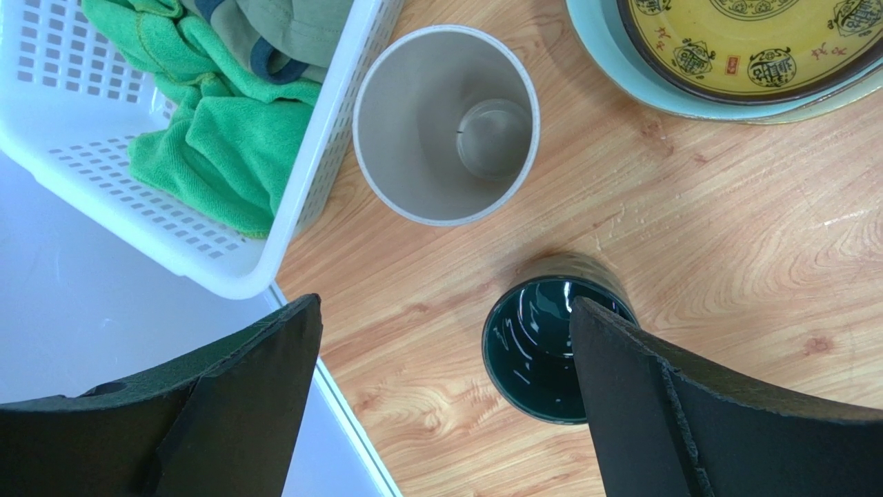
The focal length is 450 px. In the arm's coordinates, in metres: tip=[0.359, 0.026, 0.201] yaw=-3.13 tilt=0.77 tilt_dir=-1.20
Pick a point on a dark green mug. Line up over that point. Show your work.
Dark green mug: pixel (526, 339)
Going straight down, the gripper lands at: (530, 238)
Error right in the picture ≈ 0.003 m
Error up in the picture ≈ -0.070 m
Picture right, in the arm's axes = (cos(yaw), sin(yaw)) = (cos(-3.13), sin(-3.13)) = (-1.000, -0.012)
Picture up, in the arm's axes = (-sin(yaw), cos(yaw)) = (0.012, -1.000)
Move = error right · picture right + error up · picture up = 0.003 · (-1.000, -0.012) + (-0.070) · (0.012, -1.000) = (-0.004, 0.070) m
Goal = tip + move = (0.359, 0.026) + (-0.004, 0.070) = (0.355, 0.096) m
Length of the move = √((-0.004)² + 0.070²) = 0.070 m
Lined up already (within 0.02 m)? 0.070 ≥ 0.02, so no
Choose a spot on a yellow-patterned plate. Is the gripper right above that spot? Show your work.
Yellow-patterned plate: pixel (749, 52)
Going straight down, the gripper lands at: (530, 238)
Error right in the picture ≈ 0.120 m
Error up in the picture ≈ 0.114 m
Picture right, in the arm's axes = (cos(yaw), sin(yaw)) = (cos(-3.13), sin(-3.13)) = (-1.000, -0.012)
Picture up, in the arm's axes = (-sin(yaw), cos(yaw)) = (0.012, -1.000)
Move = error right · picture right + error up · picture up = 0.120 · (-1.000, -0.012) + 0.114 · (0.012, -1.000) = (-0.119, -0.115) m
Goal = tip + move = (0.359, 0.026) + (-0.119, -0.115) = (0.240, -0.089) m
Length of the move = √((-0.119)² + (-0.115)²) = 0.165 m
Lined up (within 0.02 m)? 0.165 ≥ 0.02, so no
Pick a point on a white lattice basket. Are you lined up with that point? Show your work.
White lattice basket: pixel (81, 102)
Going straight down, the gripper lands at: (530, 238)
Error right in the picture ≈ -0.348 m
Error up in the picture ≈ 0.098 m
Picture right, in the arm's axes = (cos(yaw), sin(yaw)) = (cos(-3.13), sin(-3.13)) = (-1.000, -0.012)
Picture up, in the arm's axes = (-sin(yaw), cos(yaw)) = (0.012, -1.000)
Move = error right · picture right + error up · picture up = -0.348 · (-1.000, -0.012) + 0.098 · (0.012, -1.000) = (0.349, -0.094) m
Goal = tip + move = (0.359, 0.026) + (0.349, -0.094) = (0.708, -0.068) m
Length of the move = √(0.349² + (-0.094)²) = 0.361 m
Lined up (within 0.02 m)? 0.361 ≥ 0.02, so no
